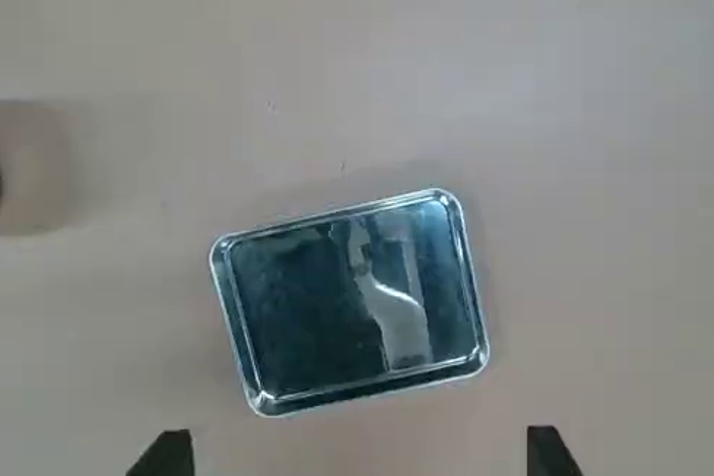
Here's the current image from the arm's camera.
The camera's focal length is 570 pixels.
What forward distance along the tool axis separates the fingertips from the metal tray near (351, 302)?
Roughly 43.8 cm ahead of the tips.
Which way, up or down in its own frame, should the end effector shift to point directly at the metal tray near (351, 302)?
It's down.
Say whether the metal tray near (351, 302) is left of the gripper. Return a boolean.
True
